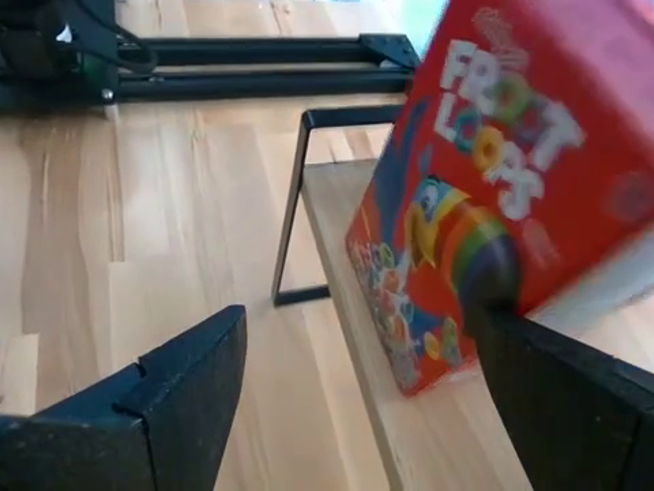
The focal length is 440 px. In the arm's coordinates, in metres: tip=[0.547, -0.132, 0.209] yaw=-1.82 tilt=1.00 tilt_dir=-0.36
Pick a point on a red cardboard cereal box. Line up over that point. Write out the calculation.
Red cardboard cereal box: pixel (500, 205)
Spot straight below the gripper: (285, 469)
Error right in the picture ≈ 0.027 m
Error up in the picture ≈ 0.019 m
Picture right, in the arm's axes = (cos(yaw), sin(yaw)) = (cos(-1.82), sin(-1.82)) = (-0.247, -0.969)
Picture up, in the arm's axes = (-sin(yaw), cos(yaw)) = (0.969, -0.247)
Move = error right × picture right + error up × picture up = 0.027 × (-0.247, -0.969) + 0.019 × (0.969, -0.247) = (0.012, -0.031) m
New position = tip + move = (0.547, -0.132) + (0.012, -0.031) = (0.559, -0.163) m
Length of the move = √(0.012² + (-0.031)²) = 0.033 m
Lined up before the move (within 0.02 m)? 0.033 ≥ 0.02, so no
